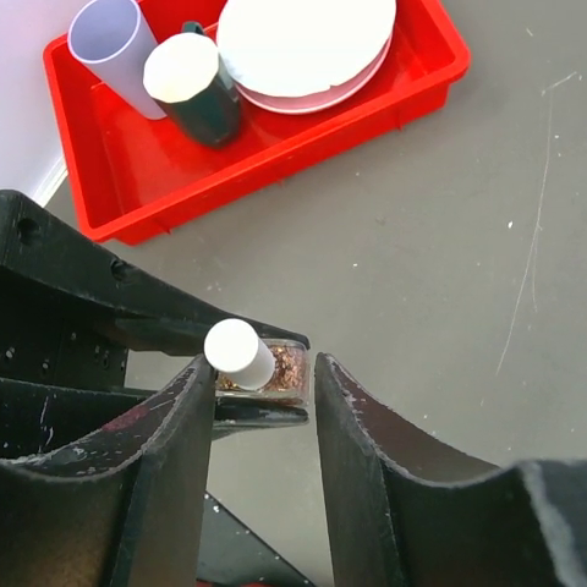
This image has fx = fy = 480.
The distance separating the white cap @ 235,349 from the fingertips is 0.7 inches.
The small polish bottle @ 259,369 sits 5.8 inches from the camera.
